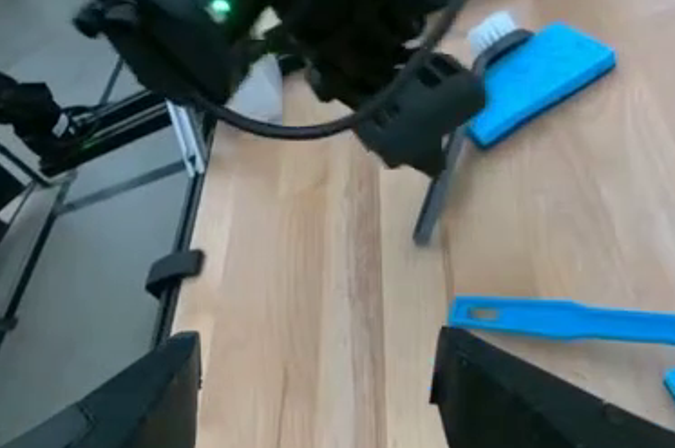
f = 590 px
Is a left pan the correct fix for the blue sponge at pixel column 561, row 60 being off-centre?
no
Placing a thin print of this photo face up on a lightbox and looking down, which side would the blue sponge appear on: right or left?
right
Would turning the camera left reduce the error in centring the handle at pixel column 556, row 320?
no
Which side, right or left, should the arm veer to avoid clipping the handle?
left
